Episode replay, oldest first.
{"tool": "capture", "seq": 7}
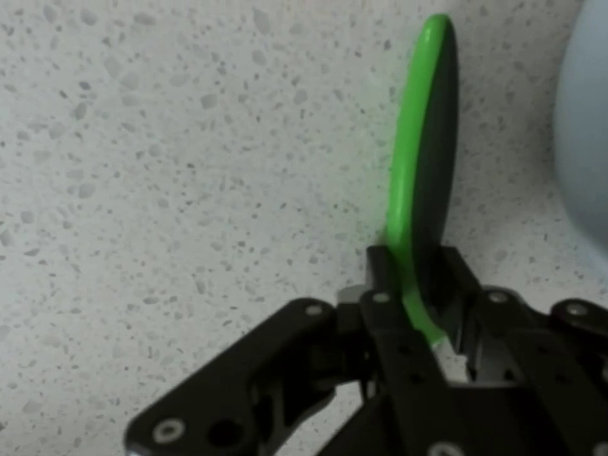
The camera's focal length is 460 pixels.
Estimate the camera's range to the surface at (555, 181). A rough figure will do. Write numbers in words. Eighteen centimetres.
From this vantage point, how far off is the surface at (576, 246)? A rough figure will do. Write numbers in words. Eighteen centimetres.
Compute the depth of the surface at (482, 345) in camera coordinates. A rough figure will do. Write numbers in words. Eleven centimetres.
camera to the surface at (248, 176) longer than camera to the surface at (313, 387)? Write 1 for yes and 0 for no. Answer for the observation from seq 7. 1
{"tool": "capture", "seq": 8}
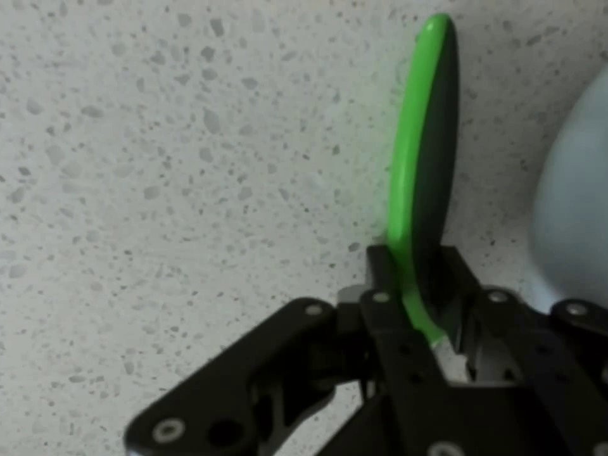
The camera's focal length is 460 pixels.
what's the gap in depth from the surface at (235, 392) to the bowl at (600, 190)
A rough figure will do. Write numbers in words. Four centimetres.
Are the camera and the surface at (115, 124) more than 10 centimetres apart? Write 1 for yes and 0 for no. 1
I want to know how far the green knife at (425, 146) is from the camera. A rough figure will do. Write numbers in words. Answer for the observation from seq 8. Fifteen centimetres.
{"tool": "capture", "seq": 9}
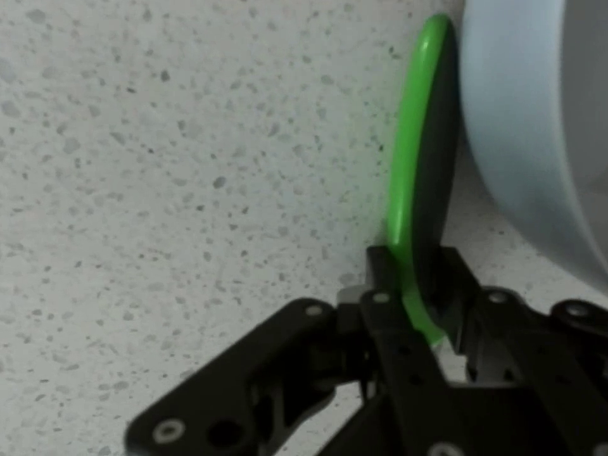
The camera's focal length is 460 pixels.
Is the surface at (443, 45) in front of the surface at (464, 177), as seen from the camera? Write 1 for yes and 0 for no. 1
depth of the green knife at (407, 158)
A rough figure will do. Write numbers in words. Fifteen centimetres.
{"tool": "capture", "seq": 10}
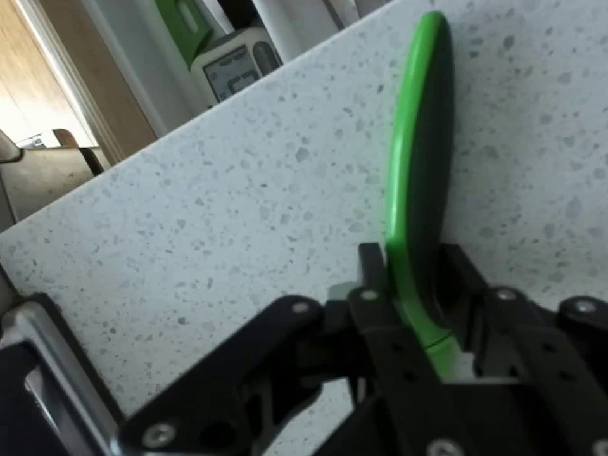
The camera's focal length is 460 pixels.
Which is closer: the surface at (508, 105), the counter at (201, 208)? The surface at (508, 105).
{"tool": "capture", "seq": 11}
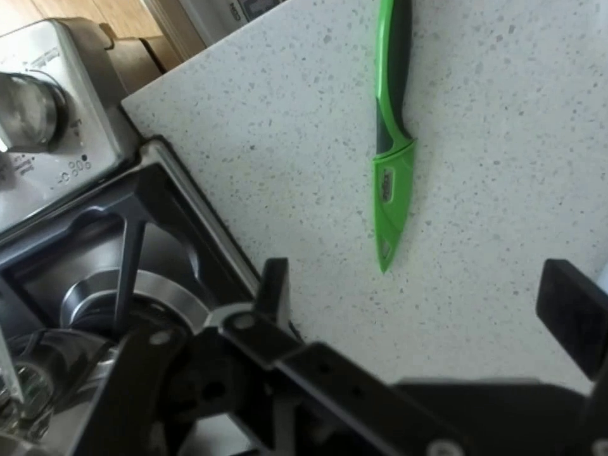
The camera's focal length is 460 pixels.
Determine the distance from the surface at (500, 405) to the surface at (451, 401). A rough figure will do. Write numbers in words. One centimetre.
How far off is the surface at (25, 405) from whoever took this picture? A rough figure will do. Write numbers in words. Twenty-seven centimetres.
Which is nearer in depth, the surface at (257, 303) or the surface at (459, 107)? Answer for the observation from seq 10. The surface at (459, 107).
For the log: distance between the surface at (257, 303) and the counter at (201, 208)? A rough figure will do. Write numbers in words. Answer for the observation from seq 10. Four centimetres.
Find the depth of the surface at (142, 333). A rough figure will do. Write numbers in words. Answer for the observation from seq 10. Twenty-one centimetres.
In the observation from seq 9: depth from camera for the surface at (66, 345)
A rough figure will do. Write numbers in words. Fifteen centimetres.
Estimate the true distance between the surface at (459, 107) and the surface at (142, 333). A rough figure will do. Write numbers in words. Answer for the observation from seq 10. Sixteen centimetres.
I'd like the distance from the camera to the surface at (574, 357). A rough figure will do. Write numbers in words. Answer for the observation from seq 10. Nine centimetres.
